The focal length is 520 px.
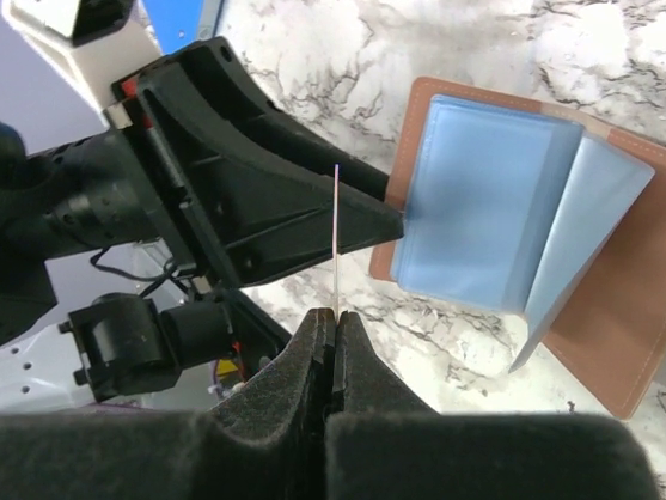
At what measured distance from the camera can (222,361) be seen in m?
0.58

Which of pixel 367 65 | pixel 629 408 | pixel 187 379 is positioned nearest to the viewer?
pixel 629 408

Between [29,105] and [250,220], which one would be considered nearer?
[250,220]

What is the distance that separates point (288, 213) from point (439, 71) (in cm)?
12.3

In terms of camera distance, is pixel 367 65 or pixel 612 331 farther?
pixel 367 65

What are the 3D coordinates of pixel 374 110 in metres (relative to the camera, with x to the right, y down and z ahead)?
(0.027, -0.087, 0.325)

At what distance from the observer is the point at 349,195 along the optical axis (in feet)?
0.74

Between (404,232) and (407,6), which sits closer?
(404,232)

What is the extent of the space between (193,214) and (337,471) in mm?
206

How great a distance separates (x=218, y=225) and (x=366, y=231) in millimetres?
64

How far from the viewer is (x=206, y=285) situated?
246 mm

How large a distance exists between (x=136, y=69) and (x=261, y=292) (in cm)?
29.0

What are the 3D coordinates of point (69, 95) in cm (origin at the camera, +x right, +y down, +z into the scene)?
(-31.5, -18.5, 63.5)

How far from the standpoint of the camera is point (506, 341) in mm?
276

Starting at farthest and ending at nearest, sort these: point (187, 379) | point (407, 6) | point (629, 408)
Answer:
point (187, 379), point (407, 6), point (629, 408)

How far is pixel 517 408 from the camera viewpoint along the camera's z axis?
27.8 cm

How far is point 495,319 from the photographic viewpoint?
279 mm

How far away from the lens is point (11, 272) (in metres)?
0.27

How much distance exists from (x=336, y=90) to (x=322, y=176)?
5.60 inches

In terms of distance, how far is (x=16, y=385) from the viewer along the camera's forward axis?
408 mm

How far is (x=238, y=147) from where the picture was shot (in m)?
0.21

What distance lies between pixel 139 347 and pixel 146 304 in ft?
0.16

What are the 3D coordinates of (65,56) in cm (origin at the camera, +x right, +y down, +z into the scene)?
(-10.3, -7.5, 20.5)
